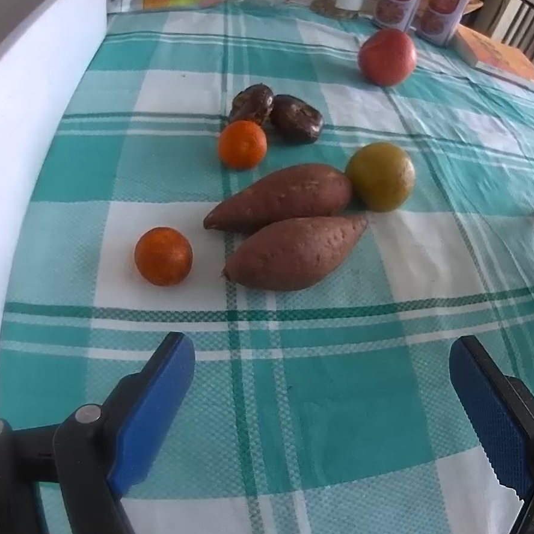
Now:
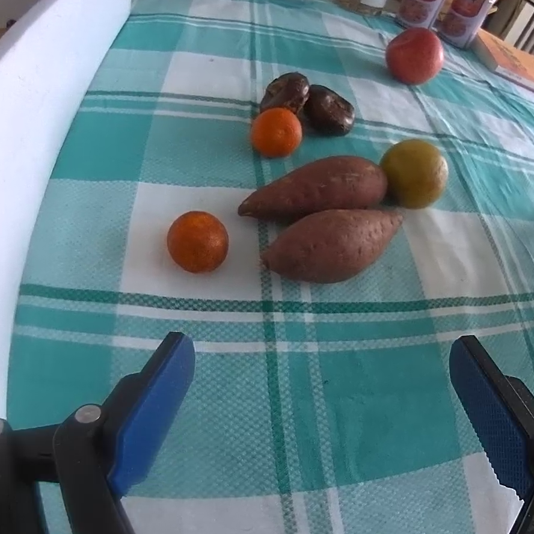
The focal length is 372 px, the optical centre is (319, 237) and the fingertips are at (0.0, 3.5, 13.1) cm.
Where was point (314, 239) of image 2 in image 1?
[271, 248]
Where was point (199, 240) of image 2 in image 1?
[162, 255]
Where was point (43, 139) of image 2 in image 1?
[22, 163]
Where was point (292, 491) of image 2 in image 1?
[258, 494]
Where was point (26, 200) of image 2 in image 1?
[8, 223]
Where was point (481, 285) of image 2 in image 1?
[454, 285]
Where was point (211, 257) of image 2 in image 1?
[175, 270]
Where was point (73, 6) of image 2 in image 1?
[46, 32]
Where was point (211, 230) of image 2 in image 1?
[174, 245]
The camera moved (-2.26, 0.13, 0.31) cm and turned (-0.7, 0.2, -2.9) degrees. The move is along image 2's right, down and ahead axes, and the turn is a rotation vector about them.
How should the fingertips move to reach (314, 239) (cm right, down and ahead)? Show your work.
In image 1: (271, 248)
Lens distortion: small
Corrected for the turn = (271, 248) rotated by (0.7, -0.2, 2.9) degrees = (269, 241)
Disparity in x = 269 − 314 = -45 px
Pixels from centre = 269 − 319 = -50 px
Depth = (focal length × move right − pixels from centre × move ahead) ÷ disparity = (372 × (-2.26) − (-50) × 0.31) ÷ (-45) = (-840.72 − (-15.5)) ÷ (-45) = -825.22 ÷ (-45) = 18.3 cm
Right of the camera = (x − centre x) × depth ÷ focal length = (314 − 319) × 18.3 ÷ 372 = -0.2 cm
Down from the camera = (y − centre y) × depth ÷ focal length = (239 − 237) × 18.3 ÷ 372 = 0.1 cm
From the fingertips = (right, down, depth) − fingertips = (-0.2, 0.1, 18.3) − (0.0, 3.5, 13.1) = (-0.2, -3.4, 5.2) cm
Would closing now pinch that exact spot? no
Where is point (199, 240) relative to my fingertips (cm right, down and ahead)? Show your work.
In image 1: (162, 255)
Lens distortion: too large to triangulate
Depth by eye ≈ 17.4 cm
Right of the camera ≈ -5.8 cm
Down from the camera ≈ 0.2 cm
From the fingertips = (right, down, depth) − fingertips = (-5.8, 0.2, 17.4) − (0.0, 3.5, 13.1) = (-5.8, -3.3, 4.3) cm
Would closing now pinch that exact spot? no
